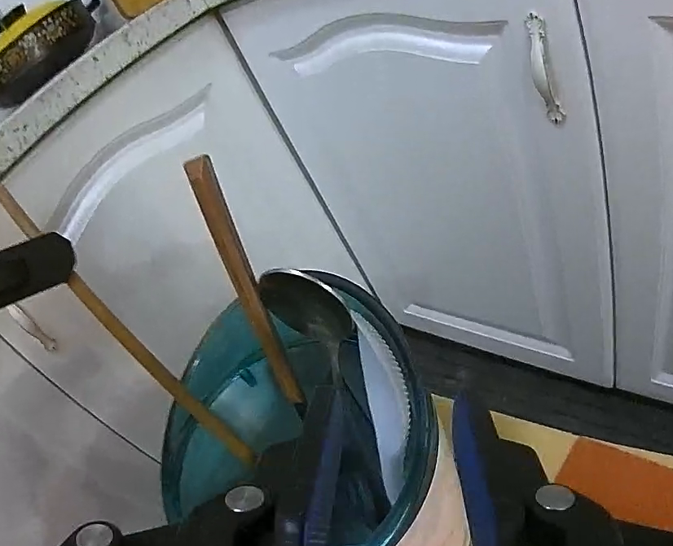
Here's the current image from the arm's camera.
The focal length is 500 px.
| the darker chopstick at (242, 277) camera range | 204 mm |
| d(the darker chopstick at (242, 277), the spot at (75, 375)) | 473 mm |
| estimated depth of the metal spoon at (315, 313) | 195 mm |
| the spot at (552, 107) depth estimate | 401 mm |
| the spot at (550, 94) depth | 385 mm |
| real distance the metal spoon at (315, 313) to the spot at (550, 94) | 319 mm |
| true distance the spot at (552, 107) to the spot at (254, 109) | 420 mm |
| the spot at (75, 375) depth | 557 mm |
